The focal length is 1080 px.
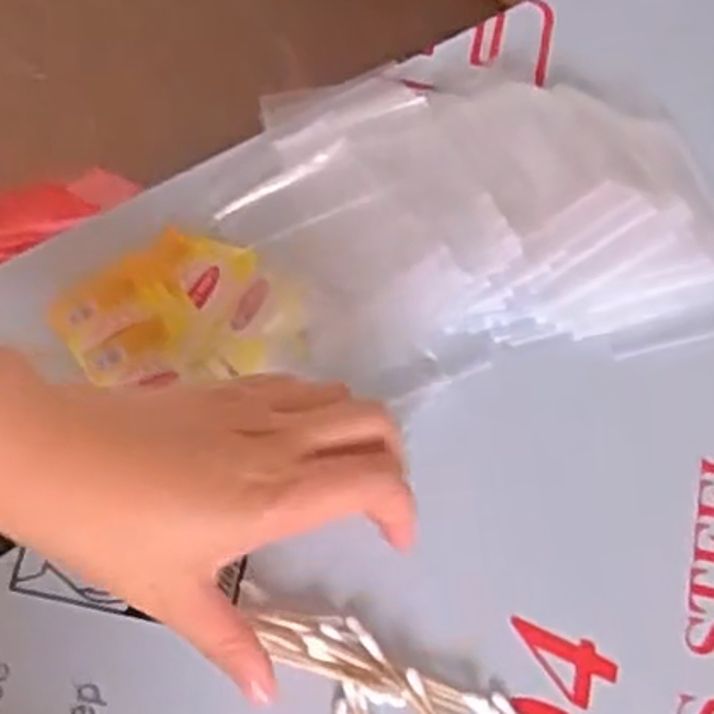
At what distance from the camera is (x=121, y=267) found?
0.48 metres

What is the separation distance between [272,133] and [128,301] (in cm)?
11.4

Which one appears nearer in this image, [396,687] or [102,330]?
[396,687]

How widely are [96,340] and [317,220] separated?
0.11 m

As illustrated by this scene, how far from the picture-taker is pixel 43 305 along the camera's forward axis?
471 millimetres

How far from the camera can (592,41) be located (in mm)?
616

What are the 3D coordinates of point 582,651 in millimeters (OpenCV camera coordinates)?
(91, 119, 427)

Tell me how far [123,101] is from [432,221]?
46.75 inches

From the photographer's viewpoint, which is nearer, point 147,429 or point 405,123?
point 147,429

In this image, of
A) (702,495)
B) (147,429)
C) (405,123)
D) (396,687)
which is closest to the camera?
(147,429)

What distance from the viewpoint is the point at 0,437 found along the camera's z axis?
1.117 feet

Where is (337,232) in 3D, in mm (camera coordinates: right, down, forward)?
(-9, -54, 491)

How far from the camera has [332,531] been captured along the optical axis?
44.0 centimetres

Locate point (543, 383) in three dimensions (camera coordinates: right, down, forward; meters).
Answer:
(0.082, 0.012, 0.481)

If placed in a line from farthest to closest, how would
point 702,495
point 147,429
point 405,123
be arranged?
point 405,123 > point 702,495 > point 147,429

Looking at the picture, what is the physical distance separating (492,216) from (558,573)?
6.37 inches

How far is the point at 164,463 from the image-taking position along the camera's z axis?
0.35 m

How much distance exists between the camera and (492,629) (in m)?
0.43

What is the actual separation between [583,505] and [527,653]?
2.82 inches

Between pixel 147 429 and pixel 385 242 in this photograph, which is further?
pixel 385 242

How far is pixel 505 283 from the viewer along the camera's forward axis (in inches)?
19.14

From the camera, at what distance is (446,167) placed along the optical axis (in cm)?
50.2

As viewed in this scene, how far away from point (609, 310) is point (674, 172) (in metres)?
0.07
